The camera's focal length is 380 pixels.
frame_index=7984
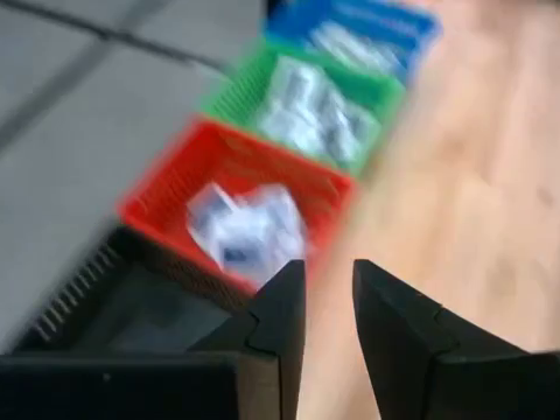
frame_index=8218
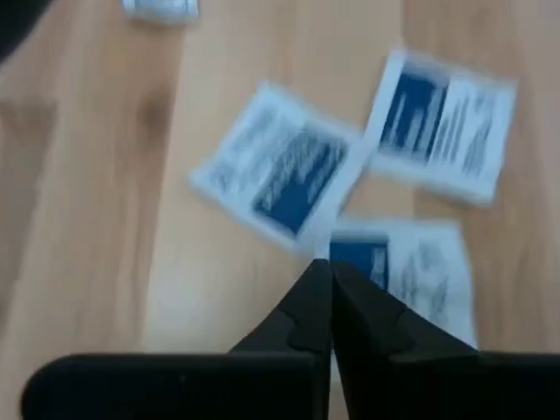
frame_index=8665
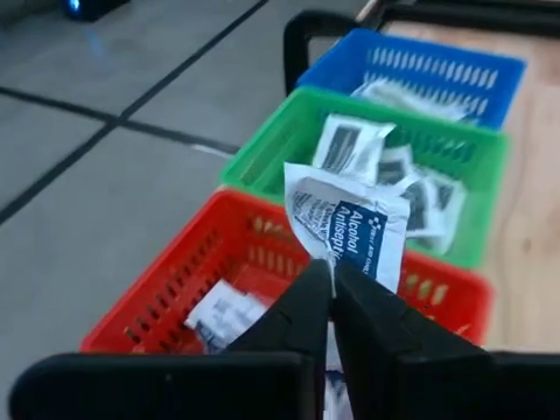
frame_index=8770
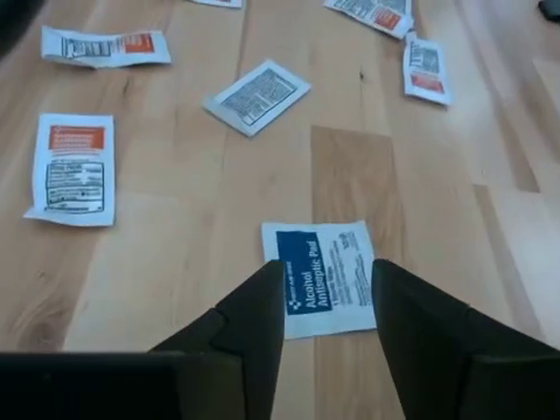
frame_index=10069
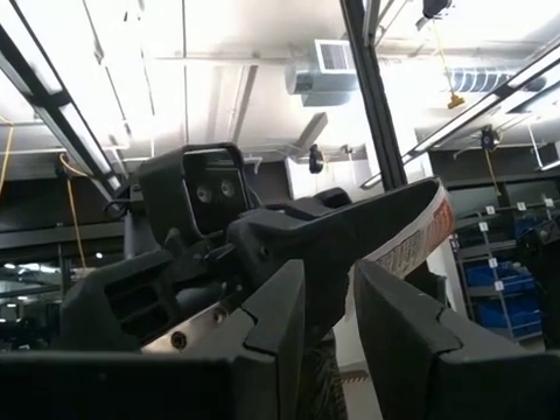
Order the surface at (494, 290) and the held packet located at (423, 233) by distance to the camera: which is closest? the held packet located at (423, 233)
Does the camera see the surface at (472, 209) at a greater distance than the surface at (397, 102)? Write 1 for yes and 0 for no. 1
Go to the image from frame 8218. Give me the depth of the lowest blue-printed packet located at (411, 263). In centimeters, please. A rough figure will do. 12cm
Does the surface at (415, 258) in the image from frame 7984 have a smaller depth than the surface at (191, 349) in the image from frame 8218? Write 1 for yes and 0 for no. 0
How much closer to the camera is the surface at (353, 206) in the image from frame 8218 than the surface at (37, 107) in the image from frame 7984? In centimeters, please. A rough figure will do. 165cm
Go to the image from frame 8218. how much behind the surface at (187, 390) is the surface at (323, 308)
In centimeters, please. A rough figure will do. 4cm
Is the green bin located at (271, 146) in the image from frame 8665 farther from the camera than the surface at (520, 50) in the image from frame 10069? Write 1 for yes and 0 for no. 0
